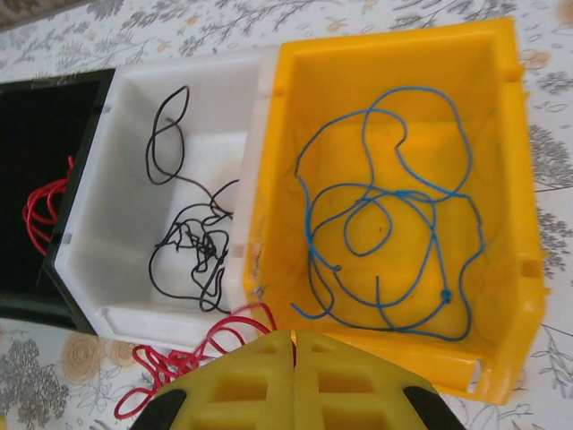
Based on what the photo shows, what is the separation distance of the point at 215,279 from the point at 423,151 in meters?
0.169

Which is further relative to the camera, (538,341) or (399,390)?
(538,341)

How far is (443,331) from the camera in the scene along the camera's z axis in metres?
0.199

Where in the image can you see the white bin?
(98,179)

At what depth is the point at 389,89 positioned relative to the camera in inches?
8.48

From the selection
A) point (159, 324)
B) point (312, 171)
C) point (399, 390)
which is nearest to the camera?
point (399, 390)

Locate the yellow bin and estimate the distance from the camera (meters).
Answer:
[510, 179], 0.147 meters

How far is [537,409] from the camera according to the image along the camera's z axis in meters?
0.179

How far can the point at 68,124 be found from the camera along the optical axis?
1.021 ft

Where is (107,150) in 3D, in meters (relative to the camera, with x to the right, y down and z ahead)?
(-0.117, -0.042, 0.225)

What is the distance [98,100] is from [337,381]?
0.242m

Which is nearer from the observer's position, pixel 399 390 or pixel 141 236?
pixel 399 390

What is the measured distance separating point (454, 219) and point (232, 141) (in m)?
0.176

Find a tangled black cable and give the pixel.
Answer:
(192, 242)

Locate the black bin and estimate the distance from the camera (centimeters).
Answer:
(27, 116), 29.2 centimeters

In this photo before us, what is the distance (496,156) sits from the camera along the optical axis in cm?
16.4

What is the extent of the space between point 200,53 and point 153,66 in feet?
0.379

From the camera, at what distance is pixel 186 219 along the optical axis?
27.6cm

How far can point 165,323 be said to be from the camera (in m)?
0.209

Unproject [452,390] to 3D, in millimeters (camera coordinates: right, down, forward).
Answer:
(78, 83, 165)

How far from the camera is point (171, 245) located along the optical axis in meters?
0.272

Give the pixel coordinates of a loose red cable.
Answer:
[170, 367]
